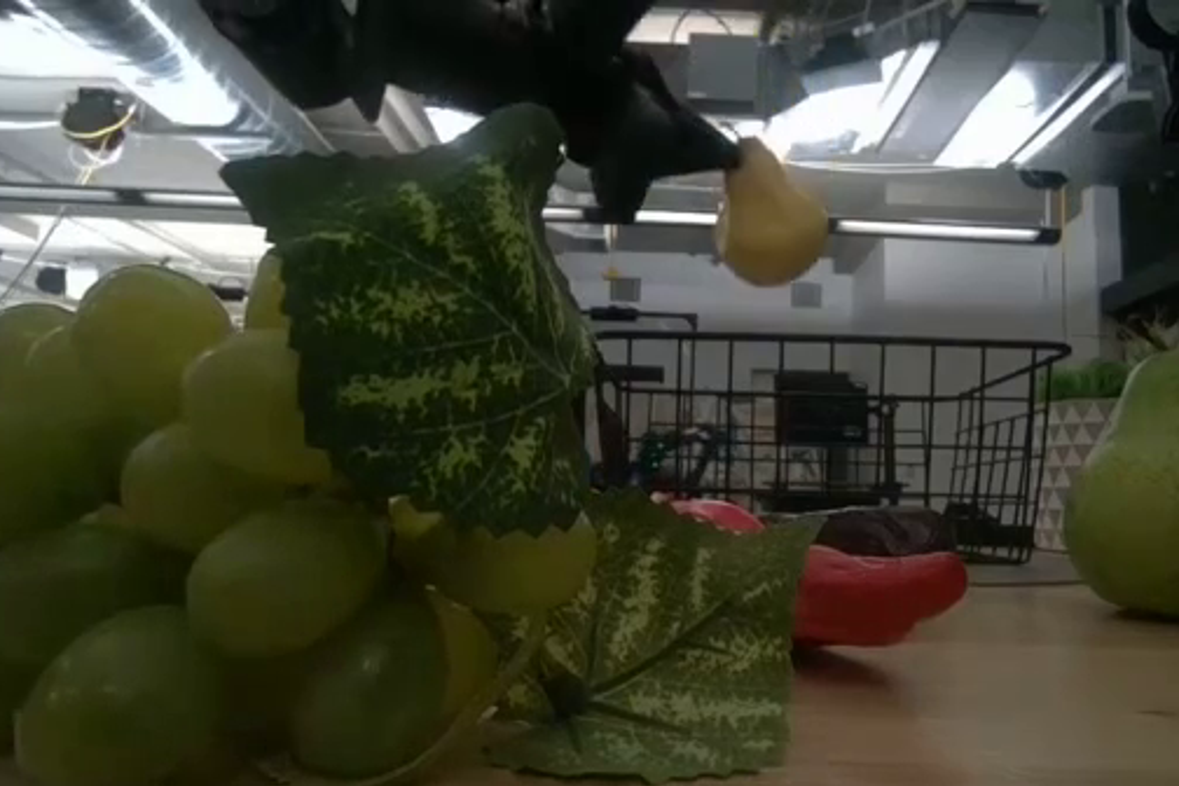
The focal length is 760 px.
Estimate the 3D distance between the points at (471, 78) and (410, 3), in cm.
4.0
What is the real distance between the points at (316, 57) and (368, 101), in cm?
3.9
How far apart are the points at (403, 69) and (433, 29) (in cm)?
2.4
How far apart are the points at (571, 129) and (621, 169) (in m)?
0.07
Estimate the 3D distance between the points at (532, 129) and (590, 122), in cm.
3.2
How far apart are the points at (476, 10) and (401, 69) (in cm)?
4.6
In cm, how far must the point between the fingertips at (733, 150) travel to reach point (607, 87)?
10.0
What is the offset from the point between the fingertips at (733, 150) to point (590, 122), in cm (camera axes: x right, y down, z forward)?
-8.1, 0.7, -6.3
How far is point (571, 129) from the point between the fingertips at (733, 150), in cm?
11.0
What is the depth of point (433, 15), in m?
0.36
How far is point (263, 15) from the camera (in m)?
0.35
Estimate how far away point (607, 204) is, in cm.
37.6
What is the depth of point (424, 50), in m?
0.37
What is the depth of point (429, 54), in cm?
36.8
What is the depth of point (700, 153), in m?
0.45
